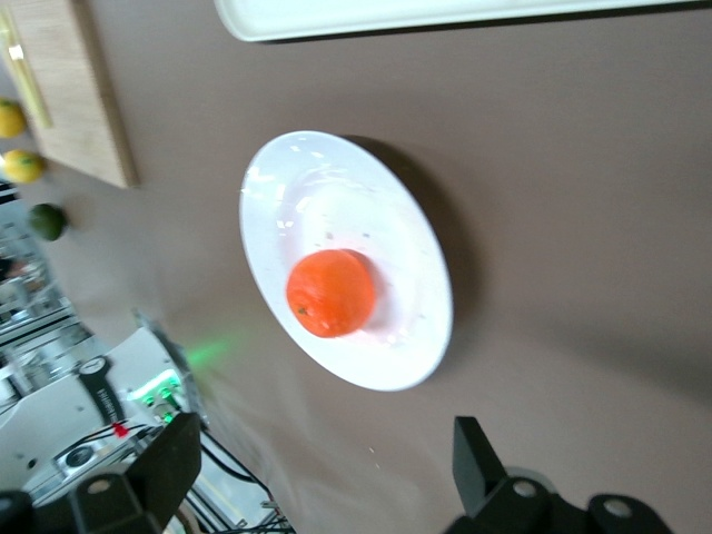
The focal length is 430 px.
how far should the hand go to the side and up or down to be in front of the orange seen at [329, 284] Left 0.9 centimeters, up 2.9 centimeters
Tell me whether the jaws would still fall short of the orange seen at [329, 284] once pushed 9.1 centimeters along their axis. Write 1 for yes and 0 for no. 1
